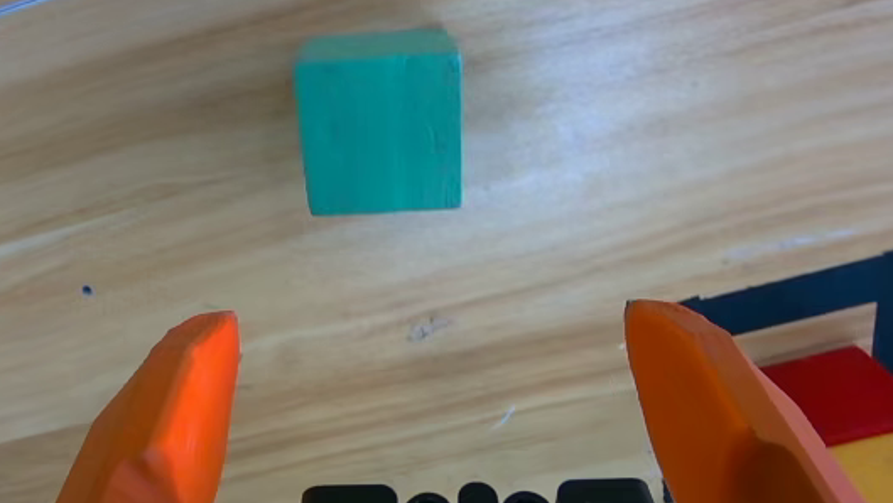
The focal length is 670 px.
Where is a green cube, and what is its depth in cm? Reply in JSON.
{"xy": [377, 124], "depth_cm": 16.4}
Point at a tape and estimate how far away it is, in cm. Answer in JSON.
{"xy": [843, 297], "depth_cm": 23.8}
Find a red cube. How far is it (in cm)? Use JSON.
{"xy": [849, 394], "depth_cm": 23.1}
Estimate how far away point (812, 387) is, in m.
0.238
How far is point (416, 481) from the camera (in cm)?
28.0
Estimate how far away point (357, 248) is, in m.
0.226
